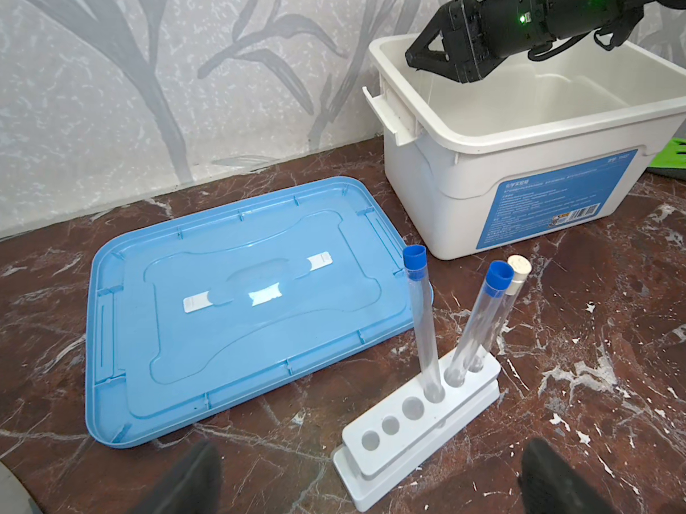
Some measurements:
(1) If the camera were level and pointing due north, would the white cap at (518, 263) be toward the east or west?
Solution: east
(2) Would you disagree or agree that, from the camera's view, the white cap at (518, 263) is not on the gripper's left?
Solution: agree
